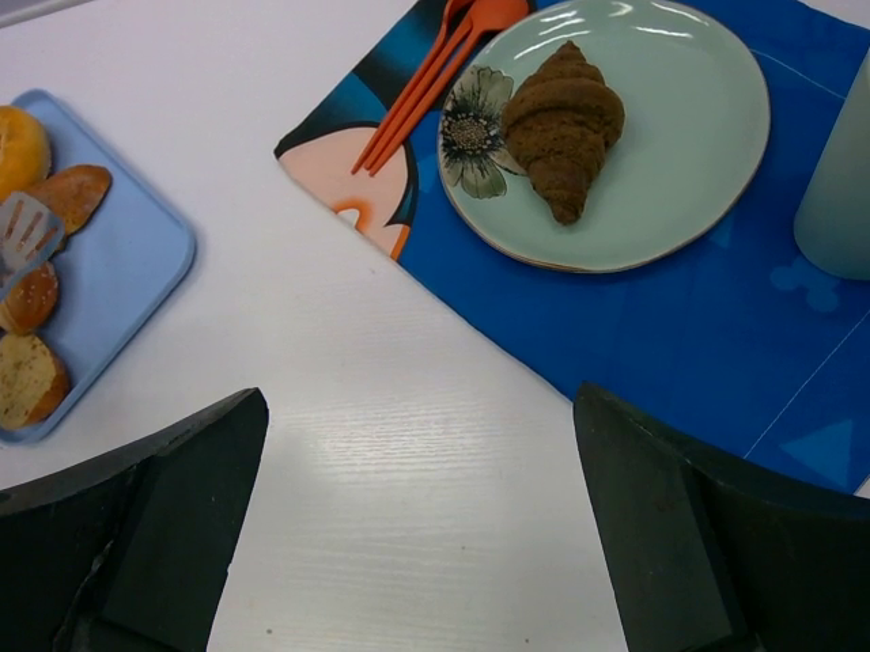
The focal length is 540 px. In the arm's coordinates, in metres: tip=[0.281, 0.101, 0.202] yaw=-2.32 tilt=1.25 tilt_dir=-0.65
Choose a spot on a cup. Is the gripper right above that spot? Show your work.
Cup: at (832, 220)
Going straight down, the gripper lands at: (518, 466)
Error right in the image ≈ 0.166 m
Error up in the image ≈ 0.103 m
Image right, in the arm's axes = (cos(yaw), sin(yaw)) = (cos(-2.32), sin(-2.32)) = (-0.681, -0.732)
Image up, in the arm's axes = (-sin(yaw), cos(yaw)) = (0.732, -0.681)
Move = error right × image right + error up × image up = 0.166 × (-0.681, -0.732) + 0.103 × (0.732, -0.681) = (-0.038, -0.192) m
Target = tip + move = (0.281, 0.101) + (-0.038, -0.192) = (0.243, -0.091) m
Distance to move = √((-0.038)² + (-0.192)²) = 0.196 m
Lined up (within 0.02 m)? 0.196 ≥ 0.02, so no
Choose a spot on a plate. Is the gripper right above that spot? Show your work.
Plate: at (689, 84)
Going straight down, the gripper lands at: (518, 466)
Error right in the image ≈ 0.125 m
Error up in the image ≈ 0.222 m
Image right, in the arm's axes = (cos(yaw), sin(yaw)) = (cos(-2.32), sin(-2.32)) = (-0.681, -0.732)
Image up, in the arm's axes = (-sin(yaw), cos(yaw)) = (0.732, -0.681)
Move = error right × image right + error up × image up = 0.125 × (-0.681, -0.732) + 0.222 × (0.732, -0.681) = (0.077, -0.243) m
Target = tip + move = (0.281, 0.101) + (0.077, -0.243) = (0.358, -0.142) m
Distance to move = √(0.077² + (-0.243)²) = 0.255 m
Lined up (within 0.02 m)? 0.255 ≥ 0.02, so no
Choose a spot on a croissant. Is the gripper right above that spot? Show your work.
Croissant: at (563, 118)
Going straight down, the gripper lands at: (518, 466)
Error right in the image ≈ 0.048 m
Error up in the image ≈ 0.186 m
Image right, in the arm's axes = (cos(yaw), sin(yaw)) = (cos(-2.32), sin(-2.32)) = (-0.681, -0.732)
Image up, in the arm's axes = (-sin(yaw), cos(yaw)) = (0.732, -0.681)
Move = error right × image right + error up × image up = 0.048 × (-0.681, -0.732) + 0.186 × (0.732, -0.681) = (0.103, -0.162) m
Target = tip + move = (0.281, 0.101) + (0.103, -0.162) = (0.384, -0.061) m
Distance to move = √(0.103² + (-0.162)²) = 0.192 m
Lined up (within 0.02 m)? 0.192 ≥ 0.02, so no
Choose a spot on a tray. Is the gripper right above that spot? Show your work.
Tray: at (118, 268)
Going straight down, the gripper lands at: (518, 466)
Error right in the image ≈ -0.312 m
Error up in the image ≈ 0.168 m
Image right, in the arm's axes = (cos(yaw), sin(yaw)) = (cos(-2.32), sin(-2.32)) = (-0.681, -0.732)
Image up, in the arm's axes = (-sin(yaw), cos(yaw)) = (0.732, -0.681)
Move = error right × image right + error up × image up = -0.312 × (-0.681, -0.732) + 0.168 × (0.732, -0.681) = (0.335, 0.114) m
Target = tip + move = (0.281, 0.101) + (0.335, 0.114) = (0.616, 0.215) m
Distance to move = √(0.335² + 0.114²) = 0.354 m
Lined up (within 0.02 m)? 0.354 ≥ 0.02, so no
